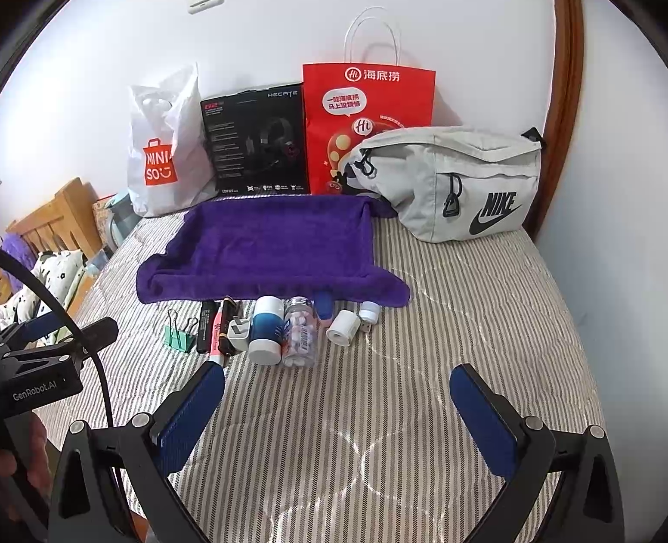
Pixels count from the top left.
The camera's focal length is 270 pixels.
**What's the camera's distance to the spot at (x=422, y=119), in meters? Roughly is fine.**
0.40 meters

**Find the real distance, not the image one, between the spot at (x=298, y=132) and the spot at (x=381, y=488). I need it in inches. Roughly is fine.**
22 inches

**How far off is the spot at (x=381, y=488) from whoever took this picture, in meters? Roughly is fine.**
0.18 meters

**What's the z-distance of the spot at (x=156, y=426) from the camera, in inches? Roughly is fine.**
2 inches

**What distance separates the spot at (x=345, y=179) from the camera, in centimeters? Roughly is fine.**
49 centimeters

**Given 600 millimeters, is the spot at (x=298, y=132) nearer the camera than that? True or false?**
True

